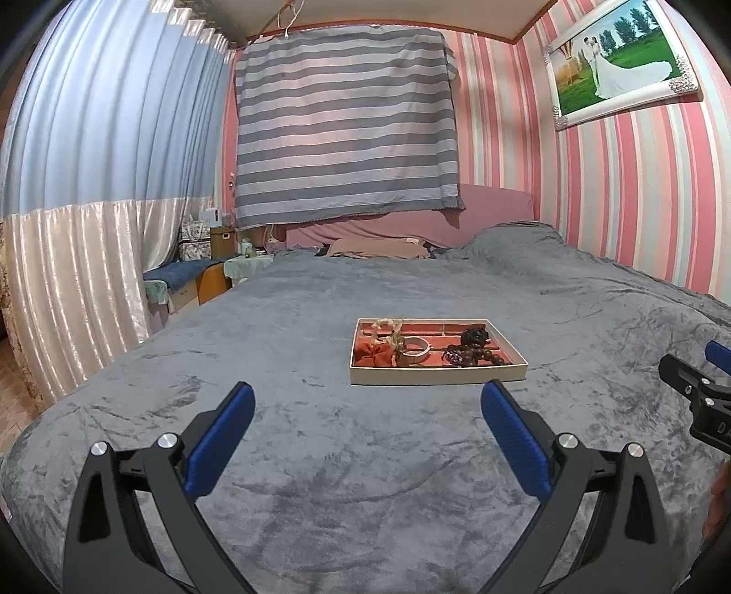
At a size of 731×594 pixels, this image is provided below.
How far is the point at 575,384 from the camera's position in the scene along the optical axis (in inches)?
16.28

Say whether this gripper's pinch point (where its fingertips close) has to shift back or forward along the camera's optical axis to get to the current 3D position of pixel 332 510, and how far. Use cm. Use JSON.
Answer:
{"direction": "forward", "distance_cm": 10.3}

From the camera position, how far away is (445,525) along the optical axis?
0.207 meters

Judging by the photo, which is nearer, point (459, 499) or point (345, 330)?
point (459, 499)

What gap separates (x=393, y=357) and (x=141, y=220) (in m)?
1.891

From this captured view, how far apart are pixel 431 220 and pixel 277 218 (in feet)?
3.853

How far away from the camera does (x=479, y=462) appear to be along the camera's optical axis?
0.936 ft

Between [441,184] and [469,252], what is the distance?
566 mm

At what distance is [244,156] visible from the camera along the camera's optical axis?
6.241 ft

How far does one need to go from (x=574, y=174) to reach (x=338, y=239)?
1.815m

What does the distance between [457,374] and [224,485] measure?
39.9 centimetres

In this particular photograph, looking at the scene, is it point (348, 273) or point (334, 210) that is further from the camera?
point (334, 210)

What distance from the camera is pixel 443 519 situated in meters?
0.215

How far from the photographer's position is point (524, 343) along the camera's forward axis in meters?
0.614

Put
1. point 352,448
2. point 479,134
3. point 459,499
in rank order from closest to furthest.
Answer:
point 459,499, point 352,448, point 479,134

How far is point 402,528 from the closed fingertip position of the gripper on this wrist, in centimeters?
21.0

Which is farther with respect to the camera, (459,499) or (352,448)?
(352,448)

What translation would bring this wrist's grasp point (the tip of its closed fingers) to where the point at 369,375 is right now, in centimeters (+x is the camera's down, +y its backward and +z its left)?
(9.3, -33.7, -0.5)

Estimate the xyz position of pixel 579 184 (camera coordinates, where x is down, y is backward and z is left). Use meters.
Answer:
(-0.763, -1.354, -1.414)

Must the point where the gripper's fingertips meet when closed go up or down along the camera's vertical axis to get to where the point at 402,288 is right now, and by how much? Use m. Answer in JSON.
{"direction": "up", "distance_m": 0.080}

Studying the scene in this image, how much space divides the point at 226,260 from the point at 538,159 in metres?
2.685

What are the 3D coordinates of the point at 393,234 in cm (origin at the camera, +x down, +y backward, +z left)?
(-48.9, -205.9, -20.3)

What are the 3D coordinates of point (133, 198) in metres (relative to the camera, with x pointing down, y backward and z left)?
(-0.582, -1.131, 1.345)

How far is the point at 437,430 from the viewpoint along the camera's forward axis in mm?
354

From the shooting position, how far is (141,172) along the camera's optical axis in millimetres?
1253

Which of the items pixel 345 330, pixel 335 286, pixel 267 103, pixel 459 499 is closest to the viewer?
pixel 459 499

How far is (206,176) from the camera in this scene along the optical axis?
2.044 meters
